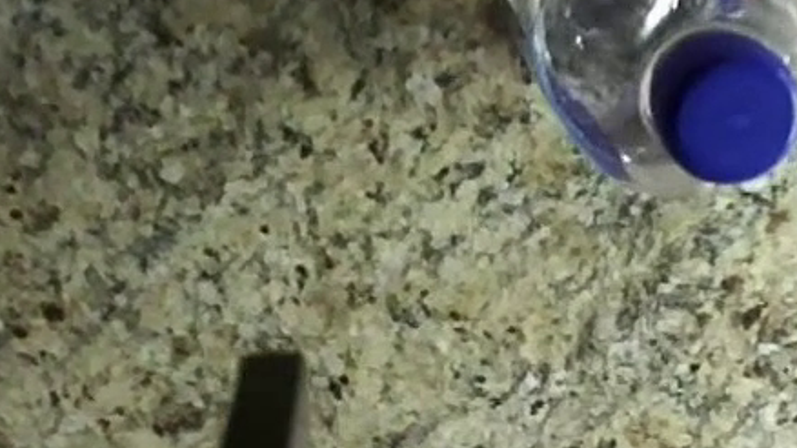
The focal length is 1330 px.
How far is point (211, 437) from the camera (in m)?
0.509
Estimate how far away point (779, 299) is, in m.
0.497
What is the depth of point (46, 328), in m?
0.488
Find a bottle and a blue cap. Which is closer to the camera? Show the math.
Bottle: at (666, 26), depth ~ 31.0 cm
Blue cap: at (723, 86), depth ~ 27.7 cm
Depths: 27.7 < 31.0
Answer: blue cap
